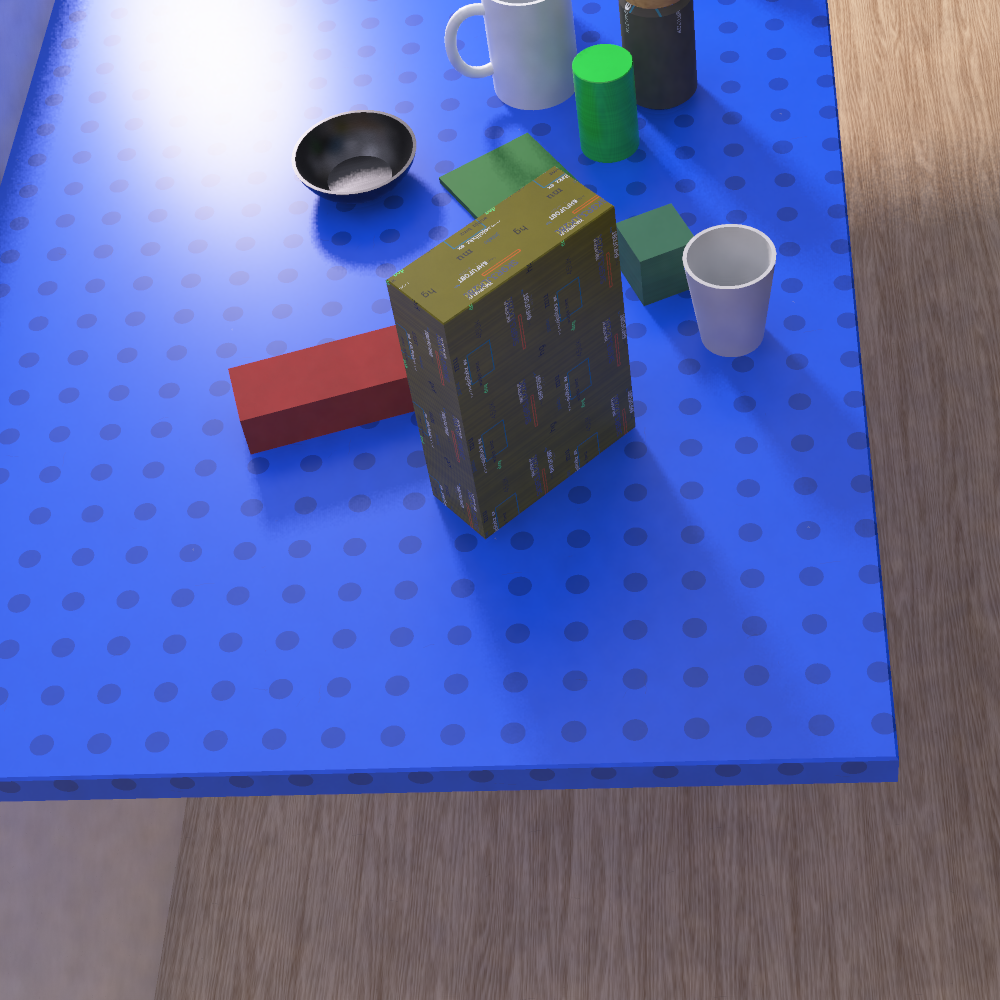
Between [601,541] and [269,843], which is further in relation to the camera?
[269,843]

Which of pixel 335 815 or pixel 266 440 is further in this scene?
pixel 335 815

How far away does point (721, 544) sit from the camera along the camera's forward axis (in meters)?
1.411

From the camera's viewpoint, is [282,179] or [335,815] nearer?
[282,179]

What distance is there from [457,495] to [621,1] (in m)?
0.474

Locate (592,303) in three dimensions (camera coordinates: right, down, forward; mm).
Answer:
(62, -133, 1364)

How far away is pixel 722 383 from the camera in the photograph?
1506 mm

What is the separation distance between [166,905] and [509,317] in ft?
3.523

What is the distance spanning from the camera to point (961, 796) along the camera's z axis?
7.028ft

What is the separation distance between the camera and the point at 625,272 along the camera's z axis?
5.188ft

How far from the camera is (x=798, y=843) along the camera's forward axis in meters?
2.129

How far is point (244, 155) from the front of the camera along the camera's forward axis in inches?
68.30

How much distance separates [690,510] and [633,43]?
1.458 ft

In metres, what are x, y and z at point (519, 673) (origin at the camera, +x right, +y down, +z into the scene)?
(0.013, 0.117, 1.361)

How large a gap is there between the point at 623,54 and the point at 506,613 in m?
0.505

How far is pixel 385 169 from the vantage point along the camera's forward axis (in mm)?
1696

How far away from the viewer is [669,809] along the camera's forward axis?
2173 mm
